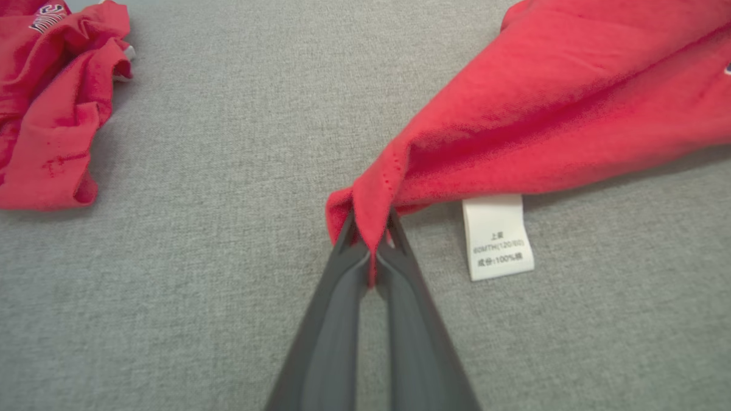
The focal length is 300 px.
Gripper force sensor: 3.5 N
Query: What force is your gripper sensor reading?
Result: 3.5 N
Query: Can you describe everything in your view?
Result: My gripper's two dark jaws are pinching a fold of red fabric that stretches off to the upper right, with a white printed tag sticking out below it. Another crumpled piece of red fabric lies in the upper left. Both are on a grey, woven-looking surface.
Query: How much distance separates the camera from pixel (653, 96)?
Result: about 129 millimeters
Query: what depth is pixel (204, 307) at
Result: about 110 millimeters
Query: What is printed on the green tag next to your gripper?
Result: The tag is white, not green, and its dark print includes "100%".
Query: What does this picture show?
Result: It shows a gripper holding a piece of red cloth over a grey surface, with more red cloth lying off to the left.
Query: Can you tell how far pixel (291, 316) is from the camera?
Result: about 109 millimeters
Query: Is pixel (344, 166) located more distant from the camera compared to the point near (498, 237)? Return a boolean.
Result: true
